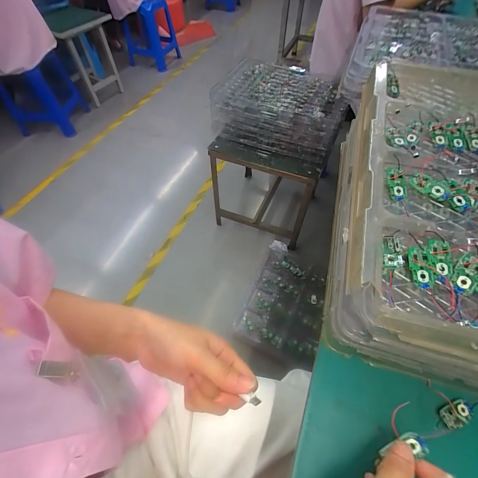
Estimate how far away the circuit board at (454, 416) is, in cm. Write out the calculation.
Edges: (437, 413), (472, 413)
Physical size ≈ 3.5 cm
Size in the image = 472 − 437 = 35 px
Focal length ≈ 260 px
Depth = focal length × physical size ÷ size in the image = 260 × 3.5 ÷ 35 = 26.0 cm
